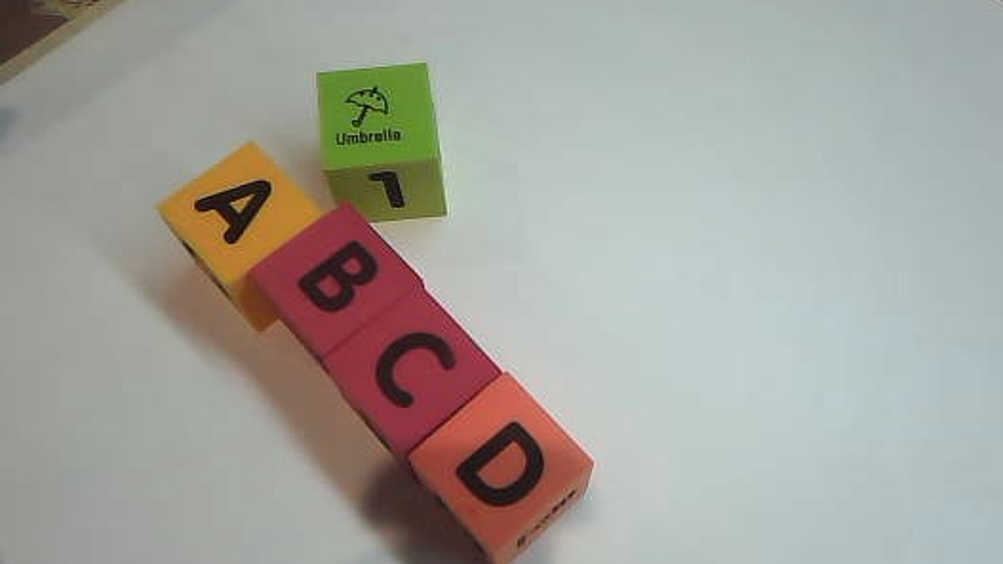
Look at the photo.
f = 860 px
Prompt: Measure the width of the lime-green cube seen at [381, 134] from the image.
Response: 0.051 m

